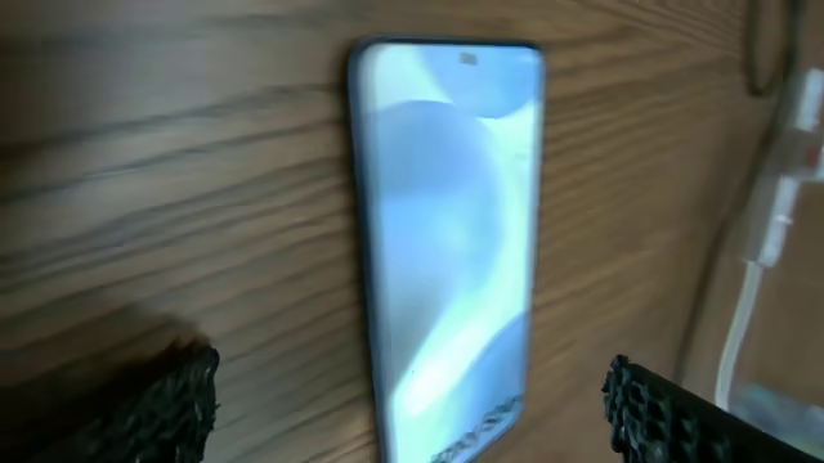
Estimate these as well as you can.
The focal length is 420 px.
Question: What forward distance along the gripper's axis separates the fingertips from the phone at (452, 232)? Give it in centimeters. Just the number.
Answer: 4.6

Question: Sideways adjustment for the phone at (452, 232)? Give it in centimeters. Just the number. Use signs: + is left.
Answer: -1.3

